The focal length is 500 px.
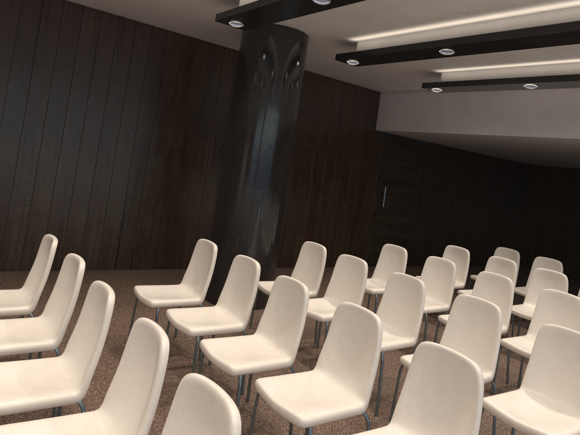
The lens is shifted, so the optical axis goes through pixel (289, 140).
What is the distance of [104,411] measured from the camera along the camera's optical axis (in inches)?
83.1

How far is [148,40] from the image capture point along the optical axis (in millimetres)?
6392

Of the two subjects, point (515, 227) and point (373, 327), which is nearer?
point (373, 327)

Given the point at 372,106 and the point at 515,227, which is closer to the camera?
the point at 372,106

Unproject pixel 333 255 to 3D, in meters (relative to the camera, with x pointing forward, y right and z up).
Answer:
(8.47, 0.74, -1.95)

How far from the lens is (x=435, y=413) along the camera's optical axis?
2.28 meters

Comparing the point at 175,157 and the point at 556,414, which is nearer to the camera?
the point at 556,414

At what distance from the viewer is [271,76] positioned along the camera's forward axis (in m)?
5.49

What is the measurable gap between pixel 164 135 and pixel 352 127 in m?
3.40

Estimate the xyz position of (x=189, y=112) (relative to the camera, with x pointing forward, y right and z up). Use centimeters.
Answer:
(677, -137, 39)

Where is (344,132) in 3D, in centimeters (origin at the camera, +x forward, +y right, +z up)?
(849, 92, 15)

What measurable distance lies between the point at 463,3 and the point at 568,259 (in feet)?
30.7

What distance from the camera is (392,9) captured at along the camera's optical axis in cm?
448

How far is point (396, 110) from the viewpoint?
862 cm

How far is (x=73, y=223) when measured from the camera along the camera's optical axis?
5.95 metres

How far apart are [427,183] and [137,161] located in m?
5.91

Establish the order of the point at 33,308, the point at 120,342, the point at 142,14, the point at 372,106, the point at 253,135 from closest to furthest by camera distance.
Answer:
the point at 33,308
the point at 120,342
the point at 253,135
the point at 142,14
the point at 372,106

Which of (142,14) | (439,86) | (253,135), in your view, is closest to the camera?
(253,135)

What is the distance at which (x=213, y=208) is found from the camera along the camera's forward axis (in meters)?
7.06

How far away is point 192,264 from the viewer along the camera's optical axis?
4293 mm

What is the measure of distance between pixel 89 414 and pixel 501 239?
1120 cm

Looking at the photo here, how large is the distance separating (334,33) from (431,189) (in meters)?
5.45

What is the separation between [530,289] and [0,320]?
513cm
